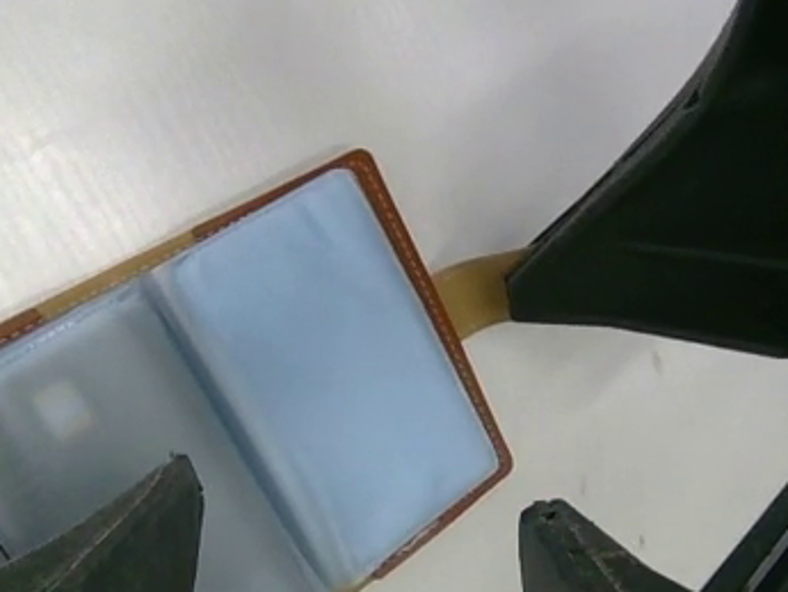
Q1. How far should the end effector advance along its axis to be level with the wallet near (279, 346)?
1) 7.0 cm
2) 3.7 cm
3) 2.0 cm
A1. 1)

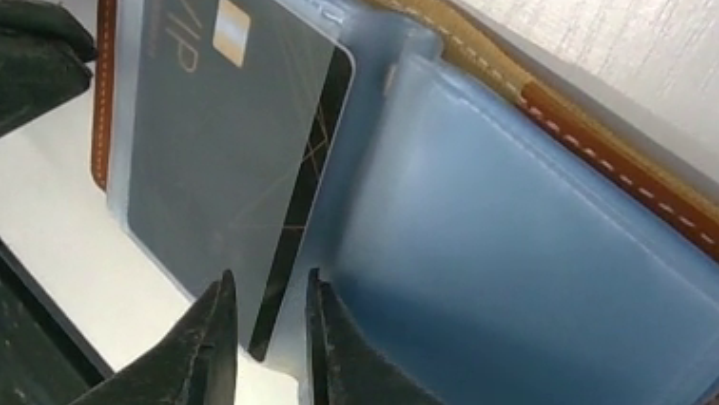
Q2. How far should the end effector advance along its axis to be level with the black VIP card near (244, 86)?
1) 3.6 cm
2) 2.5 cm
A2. 2)

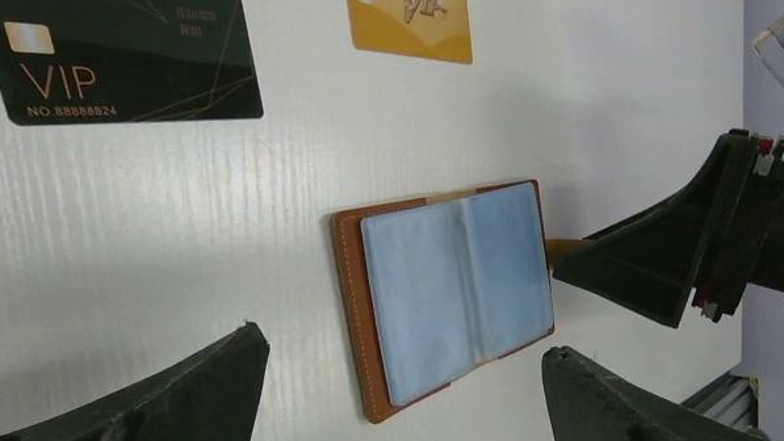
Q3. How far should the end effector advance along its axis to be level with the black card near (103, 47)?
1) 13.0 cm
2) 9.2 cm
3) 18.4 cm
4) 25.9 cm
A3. 2)

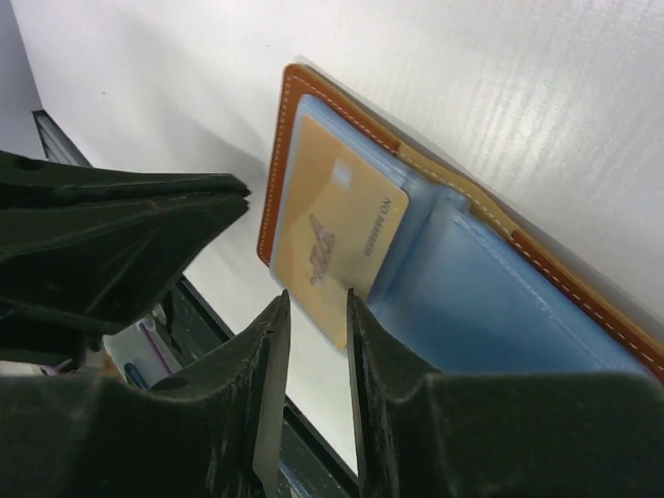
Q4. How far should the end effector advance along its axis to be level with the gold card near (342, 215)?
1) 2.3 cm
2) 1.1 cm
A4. 1)

